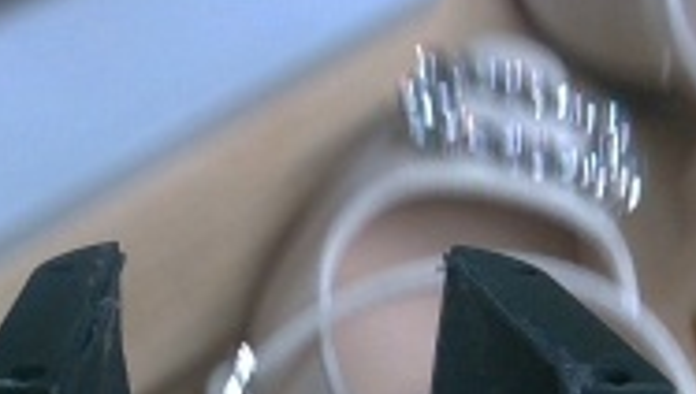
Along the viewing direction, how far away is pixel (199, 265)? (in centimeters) 20.2
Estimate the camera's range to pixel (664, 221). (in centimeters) 25.4
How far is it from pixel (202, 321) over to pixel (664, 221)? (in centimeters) 14.1
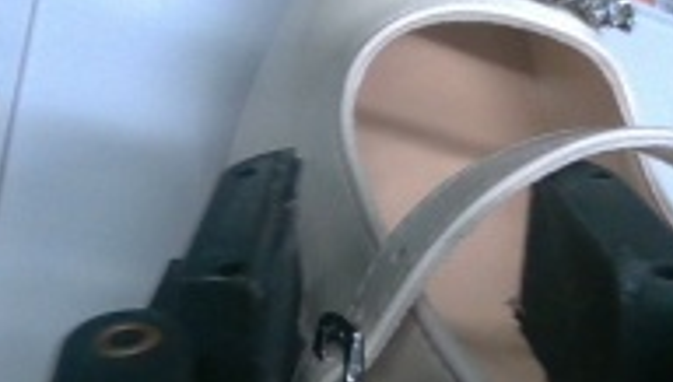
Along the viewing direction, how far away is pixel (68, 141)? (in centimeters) 13.7
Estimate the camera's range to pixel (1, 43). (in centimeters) 13.8
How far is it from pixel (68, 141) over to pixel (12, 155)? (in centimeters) 1.0
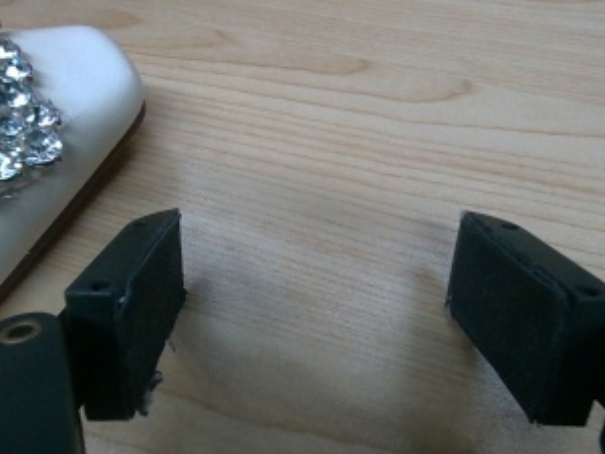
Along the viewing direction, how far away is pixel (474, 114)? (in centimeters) 13.9
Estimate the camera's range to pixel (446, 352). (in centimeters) 10.4
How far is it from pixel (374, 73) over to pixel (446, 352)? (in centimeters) 9.1
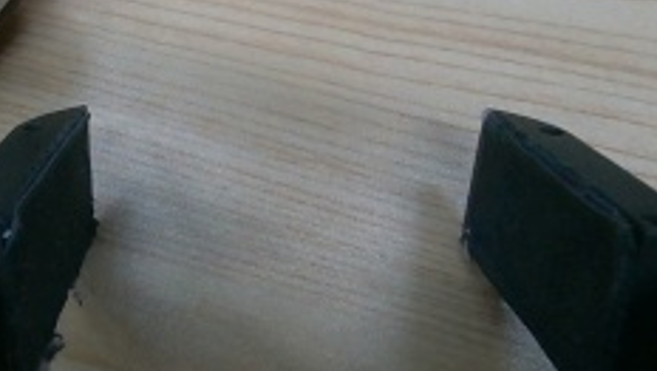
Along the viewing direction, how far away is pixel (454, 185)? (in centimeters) 11.8
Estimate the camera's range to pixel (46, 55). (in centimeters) 11.7
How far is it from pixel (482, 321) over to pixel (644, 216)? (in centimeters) 4.4
